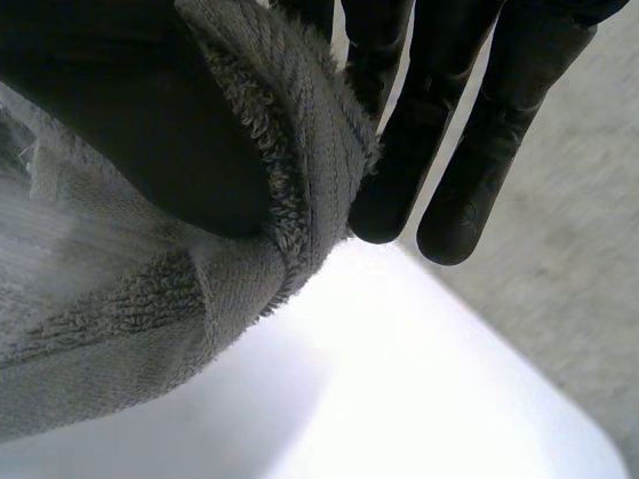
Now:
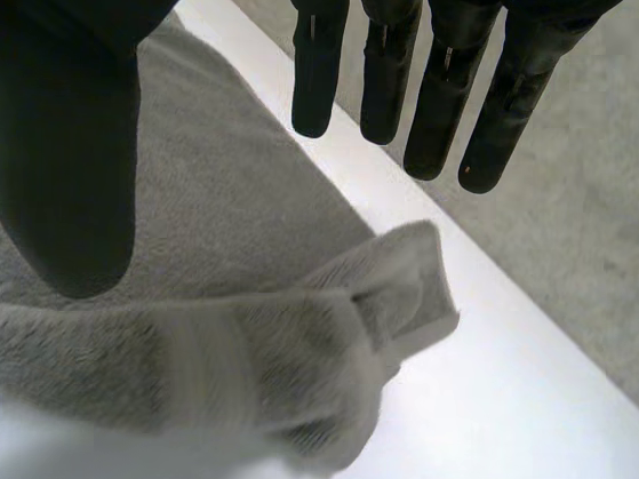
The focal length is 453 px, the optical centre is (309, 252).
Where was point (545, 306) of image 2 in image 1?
[486, 316]
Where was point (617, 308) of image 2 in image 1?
[552, 312]
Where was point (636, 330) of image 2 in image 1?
[571, 333]
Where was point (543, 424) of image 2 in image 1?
[487, 442]
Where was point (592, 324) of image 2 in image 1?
[531, 329]
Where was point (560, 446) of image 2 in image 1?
[505, 463]
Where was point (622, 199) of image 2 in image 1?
[547, 206]
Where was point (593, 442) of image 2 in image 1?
[538, 453]
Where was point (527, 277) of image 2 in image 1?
[466, 288]
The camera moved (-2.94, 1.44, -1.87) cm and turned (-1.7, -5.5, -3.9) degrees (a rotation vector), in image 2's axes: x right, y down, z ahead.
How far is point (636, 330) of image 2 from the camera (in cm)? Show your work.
Match in image 1: (571, 333)
Lens distortion: small
Without the rotation = (571, 333) rotated by (1.7, 5.5, 3.9) degrees = (625, 344)
Disparity in y = 344 - 330 = 14 px
Pixels from centre = 344 - 252 = 92 px
Depth = (focal length · move down - pixels from centre · move ahead) / disparity = (453 · 1.44 - 92 · (-1.87)) / 14 = (652.32 - (-172.04)) / 14 = 824.36 / 14 = 58.9 cm
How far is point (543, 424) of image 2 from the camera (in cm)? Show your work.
Match in image 1: (487, 442)
Lens distortion: small
Without the rotation = (487, 442) rotated by (1.7, 5.5, 3.9) degrees = (523, 447)
Disparity in y = 447 - 424 = 23 px
Pixels from centre = 447 - 252 = 195 px
Depth = (focal length · move down - pixels from centre · move ahead) / disparity = (453 · 1.44 - 195 · (-1.87)) / 23 = (652.32 - (-364.65)) / 23 = 1016.97 / 23 = 44.2 cm
